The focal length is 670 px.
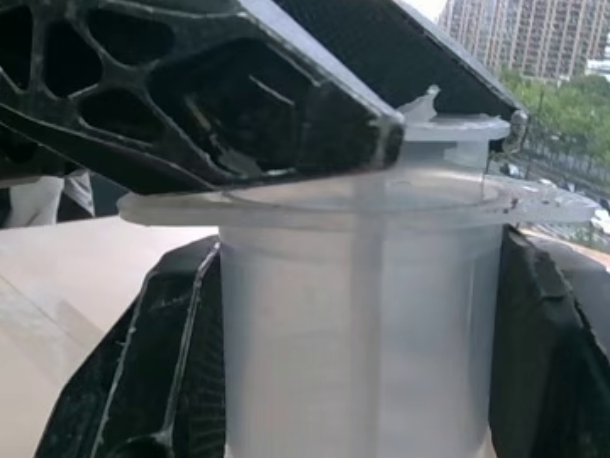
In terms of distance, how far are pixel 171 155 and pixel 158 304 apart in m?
0.019

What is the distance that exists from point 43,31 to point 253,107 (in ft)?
0.090

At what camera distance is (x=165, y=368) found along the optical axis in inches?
2.66

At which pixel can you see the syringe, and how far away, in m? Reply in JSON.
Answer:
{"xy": [365, 385], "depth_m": 0.083}

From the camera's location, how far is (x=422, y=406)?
0.084 meters

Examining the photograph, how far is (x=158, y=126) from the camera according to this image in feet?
0.228

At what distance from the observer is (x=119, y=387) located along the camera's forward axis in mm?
66

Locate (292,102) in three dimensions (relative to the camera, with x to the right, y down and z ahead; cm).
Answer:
(-0.1, -1.2, 6.5)

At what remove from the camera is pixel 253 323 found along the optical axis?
8.5 cm

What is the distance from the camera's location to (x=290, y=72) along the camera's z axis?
6.4cm

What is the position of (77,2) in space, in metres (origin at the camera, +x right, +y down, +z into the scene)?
(-0.025, -0.024, 0.071)

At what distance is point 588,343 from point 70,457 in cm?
5.2

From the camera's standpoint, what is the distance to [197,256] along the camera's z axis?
3.53 inches

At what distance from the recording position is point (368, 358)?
3.22 inches
